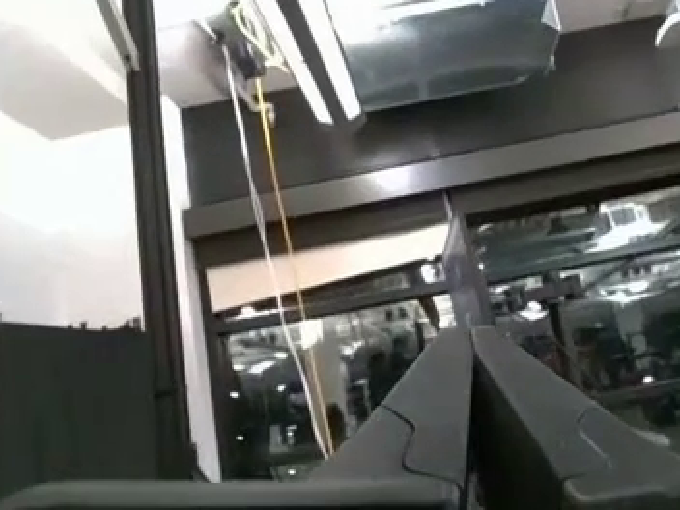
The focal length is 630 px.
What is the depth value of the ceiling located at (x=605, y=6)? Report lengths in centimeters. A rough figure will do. approx. 389 cm
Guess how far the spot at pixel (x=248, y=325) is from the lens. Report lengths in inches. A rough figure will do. approx. 165 in
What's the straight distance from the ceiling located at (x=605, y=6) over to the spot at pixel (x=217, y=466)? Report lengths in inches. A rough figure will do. approx. 149 in
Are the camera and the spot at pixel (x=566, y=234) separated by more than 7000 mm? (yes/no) no
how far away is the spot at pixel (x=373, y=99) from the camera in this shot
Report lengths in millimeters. approx. 3808 mm
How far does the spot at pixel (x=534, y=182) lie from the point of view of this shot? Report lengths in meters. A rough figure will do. approx. 3.88 m
